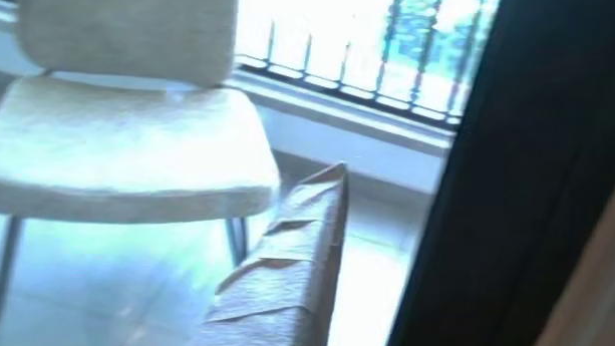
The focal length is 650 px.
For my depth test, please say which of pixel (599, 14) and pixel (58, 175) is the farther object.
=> Pixel (58, 175)
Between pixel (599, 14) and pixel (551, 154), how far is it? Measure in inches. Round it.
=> Approx. 4 in
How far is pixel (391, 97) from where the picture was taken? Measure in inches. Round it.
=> Approx. 88 in
